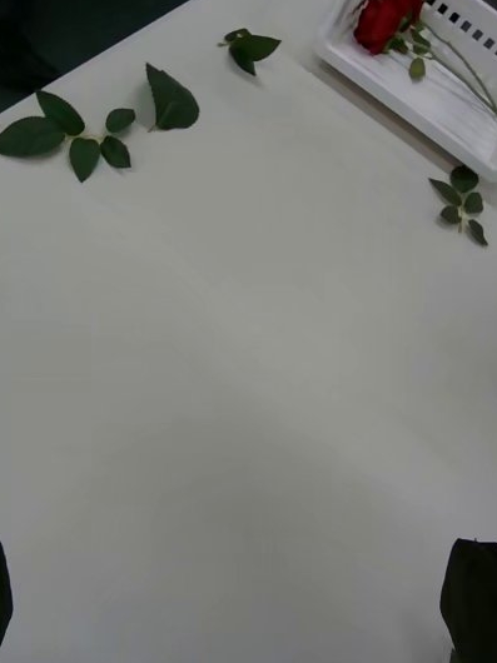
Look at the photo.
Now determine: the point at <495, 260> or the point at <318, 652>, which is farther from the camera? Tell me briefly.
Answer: The point at <495, 260>, by depth.
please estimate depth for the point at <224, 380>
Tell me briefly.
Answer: I'd estimate 47.1 centimetres.
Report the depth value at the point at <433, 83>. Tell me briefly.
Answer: 83.8 centimetres from the camera.
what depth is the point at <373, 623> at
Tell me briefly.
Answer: About 43.0 centimetres from the camera.
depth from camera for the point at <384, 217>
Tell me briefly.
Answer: That's 65.5 centimetres.
